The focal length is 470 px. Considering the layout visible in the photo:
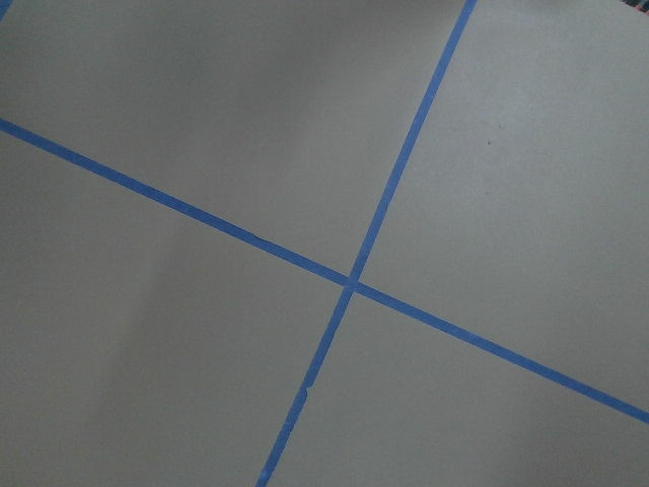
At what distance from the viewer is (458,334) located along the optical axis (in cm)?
44.7

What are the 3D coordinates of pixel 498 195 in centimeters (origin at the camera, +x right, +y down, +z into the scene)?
(17.1, -5.0, 46.6)

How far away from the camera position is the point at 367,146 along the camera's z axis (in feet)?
1.498

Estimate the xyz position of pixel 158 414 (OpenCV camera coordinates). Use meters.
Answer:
(-0.144, 0.146, 0.409)

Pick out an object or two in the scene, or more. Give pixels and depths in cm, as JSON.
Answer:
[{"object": "blue tape grid", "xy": [350, 283], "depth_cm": 44.1}]

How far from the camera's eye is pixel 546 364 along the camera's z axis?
1.489 ft

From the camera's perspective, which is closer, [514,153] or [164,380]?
[164,380]

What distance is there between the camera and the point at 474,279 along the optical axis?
45.4 centimetres

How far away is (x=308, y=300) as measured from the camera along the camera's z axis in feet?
1.426

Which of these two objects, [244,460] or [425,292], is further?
[425,292]

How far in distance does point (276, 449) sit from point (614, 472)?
0.324 m

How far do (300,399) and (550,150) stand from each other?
0.347m

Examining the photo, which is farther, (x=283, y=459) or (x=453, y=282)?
(x=453, y=282)

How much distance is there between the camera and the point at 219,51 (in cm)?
45.1

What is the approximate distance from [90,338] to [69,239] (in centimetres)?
8.9

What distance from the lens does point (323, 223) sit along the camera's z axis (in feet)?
1.456

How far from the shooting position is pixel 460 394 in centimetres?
44.1

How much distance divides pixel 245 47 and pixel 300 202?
0.160 metres
